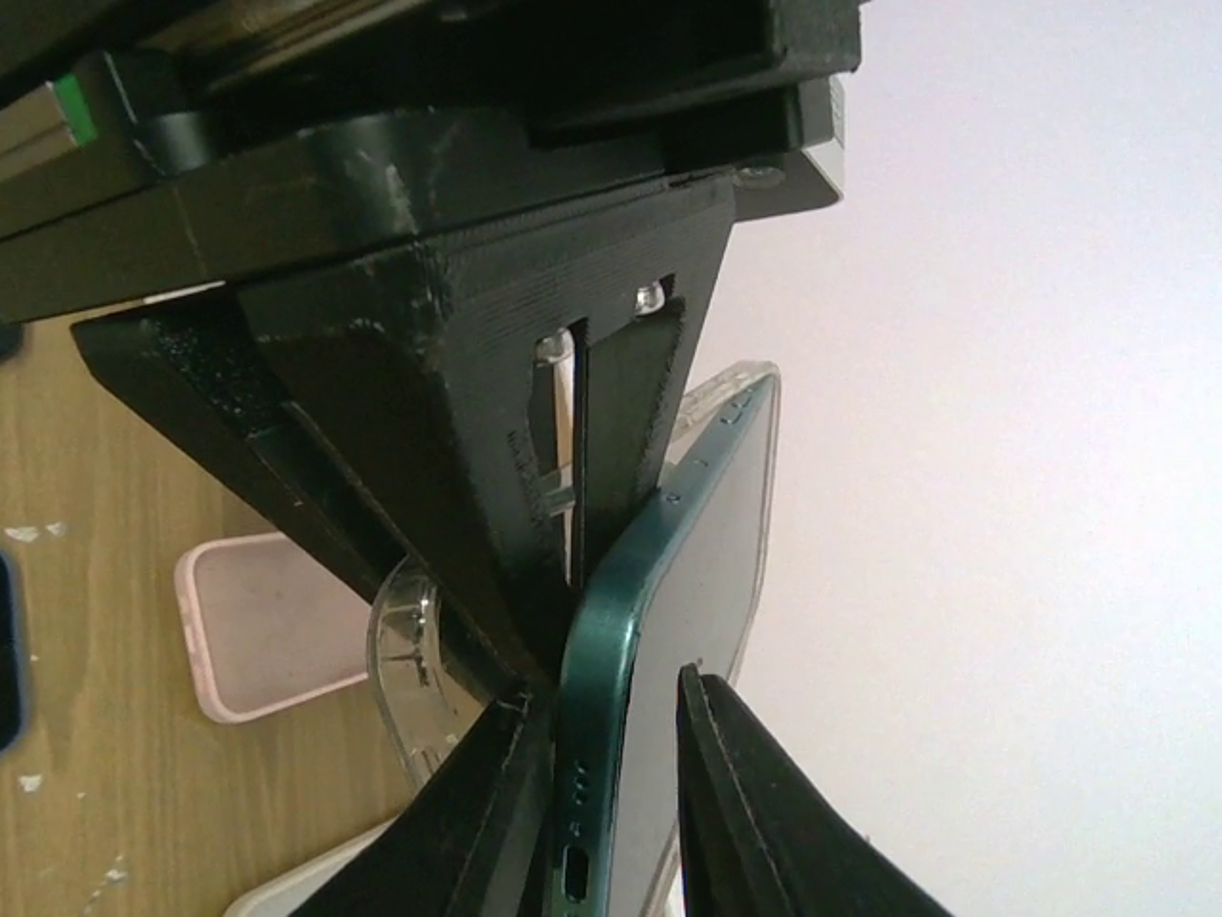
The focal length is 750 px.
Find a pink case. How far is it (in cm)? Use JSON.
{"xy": [273, 629], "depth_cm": 33.1}
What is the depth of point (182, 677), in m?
0.295
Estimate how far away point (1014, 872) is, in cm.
45.5
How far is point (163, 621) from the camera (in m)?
0.294
